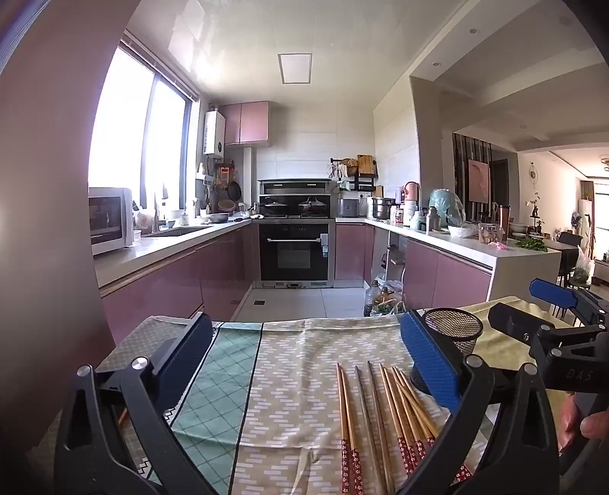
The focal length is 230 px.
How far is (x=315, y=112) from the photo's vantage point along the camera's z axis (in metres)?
2.757

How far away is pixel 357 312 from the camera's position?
2.015 m

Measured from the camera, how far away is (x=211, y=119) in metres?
2.202

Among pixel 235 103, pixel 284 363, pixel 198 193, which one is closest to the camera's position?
pixel 284 363

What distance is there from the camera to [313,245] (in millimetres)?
2526

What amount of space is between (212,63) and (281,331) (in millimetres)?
2251

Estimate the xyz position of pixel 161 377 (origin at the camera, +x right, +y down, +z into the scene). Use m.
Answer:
(-0.051, 0.046, 0.061)

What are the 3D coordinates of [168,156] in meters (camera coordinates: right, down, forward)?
(-1.329, -0.864, 1.850)

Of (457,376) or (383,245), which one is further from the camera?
(383,245)

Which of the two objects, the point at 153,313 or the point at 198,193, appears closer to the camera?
the point at 153,313

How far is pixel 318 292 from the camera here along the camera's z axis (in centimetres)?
249.2

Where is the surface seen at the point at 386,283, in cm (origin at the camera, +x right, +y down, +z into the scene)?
(65.2, 29.4, 181.1)

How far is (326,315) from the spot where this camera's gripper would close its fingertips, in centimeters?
193.6

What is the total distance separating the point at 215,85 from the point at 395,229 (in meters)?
2.295

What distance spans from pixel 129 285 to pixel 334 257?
2161 mm

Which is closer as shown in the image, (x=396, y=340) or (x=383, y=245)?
(x=396, y=340)

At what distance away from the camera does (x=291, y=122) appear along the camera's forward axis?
2.778 meters

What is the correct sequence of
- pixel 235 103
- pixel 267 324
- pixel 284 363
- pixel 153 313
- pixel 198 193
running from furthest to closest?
pixel 235 103 > pixel 198 193 > pixel 153 313 > pixel 267 324 > pixel 284 363

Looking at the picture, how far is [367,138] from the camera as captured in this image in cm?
284.9

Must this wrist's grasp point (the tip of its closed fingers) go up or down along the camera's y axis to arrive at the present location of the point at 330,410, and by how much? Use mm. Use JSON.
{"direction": "down", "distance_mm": 161}

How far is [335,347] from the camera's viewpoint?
371mm

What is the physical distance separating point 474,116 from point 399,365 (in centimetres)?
352.1

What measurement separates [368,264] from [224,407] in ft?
7.717

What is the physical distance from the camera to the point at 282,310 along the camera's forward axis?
2081 mm

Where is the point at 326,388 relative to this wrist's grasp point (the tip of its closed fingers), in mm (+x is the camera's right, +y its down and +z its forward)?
(27, 153, 140)

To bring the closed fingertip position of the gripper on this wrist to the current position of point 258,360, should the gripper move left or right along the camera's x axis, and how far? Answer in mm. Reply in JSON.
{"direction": "left", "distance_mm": 74}

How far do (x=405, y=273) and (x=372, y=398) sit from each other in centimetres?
136.6
